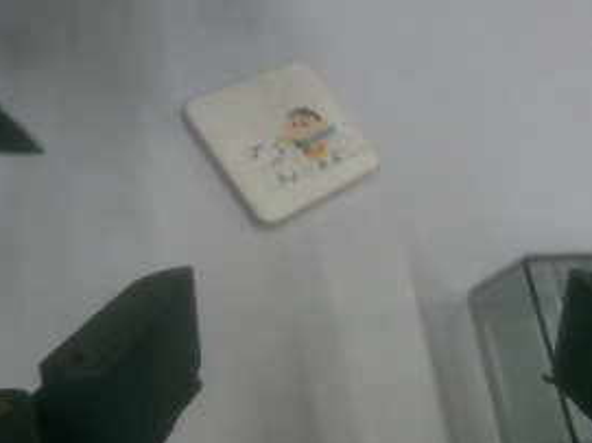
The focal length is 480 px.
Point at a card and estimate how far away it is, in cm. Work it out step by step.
Location: (280, 138)
Edge pixels: (242, 81), (322, 195)
Apparent size = √((322 − 242)² + (195 − 81)²) = 139 px
True size ≈ 5.9 cm
Distance from the camera = focal length × true size ÷ apparent size = 480 × 5.9 ÷ 139 = 20.4 cm
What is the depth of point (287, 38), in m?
0.21
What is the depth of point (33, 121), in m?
0.17
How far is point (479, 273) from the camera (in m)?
0.20
